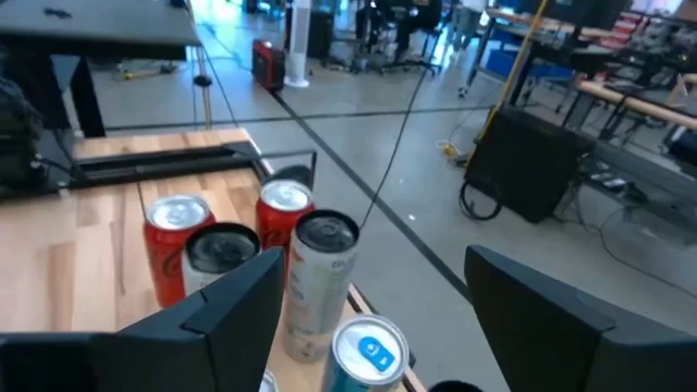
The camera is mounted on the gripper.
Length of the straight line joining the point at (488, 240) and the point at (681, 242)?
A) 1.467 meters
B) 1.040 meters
A)
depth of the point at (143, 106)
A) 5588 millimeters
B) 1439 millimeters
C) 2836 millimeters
C)
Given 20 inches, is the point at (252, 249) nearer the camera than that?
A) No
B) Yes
B)
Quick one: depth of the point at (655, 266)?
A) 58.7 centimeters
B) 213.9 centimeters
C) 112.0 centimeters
B)
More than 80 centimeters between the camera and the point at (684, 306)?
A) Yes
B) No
A)
